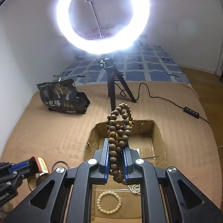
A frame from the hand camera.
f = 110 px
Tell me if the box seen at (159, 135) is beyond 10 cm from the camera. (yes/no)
yes

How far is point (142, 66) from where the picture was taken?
66.3 cm

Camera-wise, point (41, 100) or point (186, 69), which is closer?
point (41, 100)

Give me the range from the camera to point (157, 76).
53.4 cm

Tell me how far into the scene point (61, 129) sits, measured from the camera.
37.0 cm

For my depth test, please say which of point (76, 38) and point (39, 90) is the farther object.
point (39, 90)

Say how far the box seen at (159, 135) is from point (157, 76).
42.7 cm

